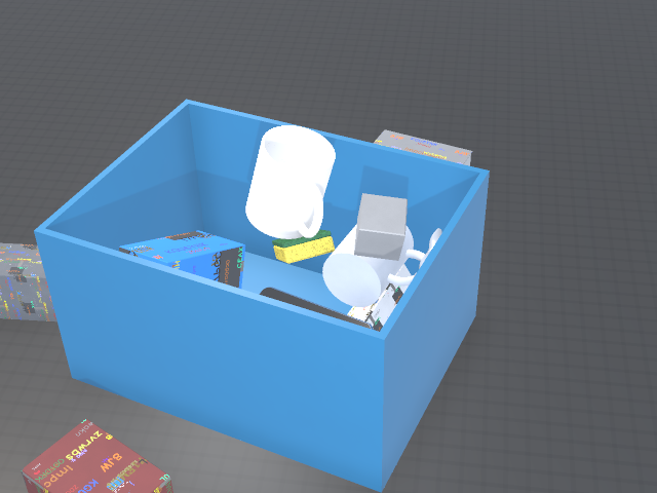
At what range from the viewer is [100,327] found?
1.08 metres

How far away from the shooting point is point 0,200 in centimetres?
146.0

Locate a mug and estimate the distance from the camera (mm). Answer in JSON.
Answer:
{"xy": [286, 189], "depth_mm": 1081}

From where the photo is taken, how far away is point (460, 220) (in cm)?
103.9

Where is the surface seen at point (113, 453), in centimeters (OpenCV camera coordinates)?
(-21.8, 21.0, 99.7)

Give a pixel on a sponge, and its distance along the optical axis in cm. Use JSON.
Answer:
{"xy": [303, 247], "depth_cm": 112.3}

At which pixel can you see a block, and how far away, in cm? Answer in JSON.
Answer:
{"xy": [381, 227], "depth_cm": 105.6}

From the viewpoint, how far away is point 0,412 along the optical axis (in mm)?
1129

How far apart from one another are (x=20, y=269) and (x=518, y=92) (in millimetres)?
892

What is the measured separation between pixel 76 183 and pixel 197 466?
23.44 inches

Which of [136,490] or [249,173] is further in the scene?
[249,173]

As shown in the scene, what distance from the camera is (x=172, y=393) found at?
1.09 meters

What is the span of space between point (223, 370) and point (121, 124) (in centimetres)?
71.9

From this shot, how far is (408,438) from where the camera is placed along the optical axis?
3.529 ft

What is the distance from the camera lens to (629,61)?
69.22 inches

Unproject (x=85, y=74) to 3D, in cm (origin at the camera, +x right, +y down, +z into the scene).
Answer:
(-43.5, -30.8, 176.3)

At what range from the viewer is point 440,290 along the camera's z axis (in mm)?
1039

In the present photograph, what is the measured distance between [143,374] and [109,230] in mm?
175

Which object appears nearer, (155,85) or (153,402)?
(153,402)
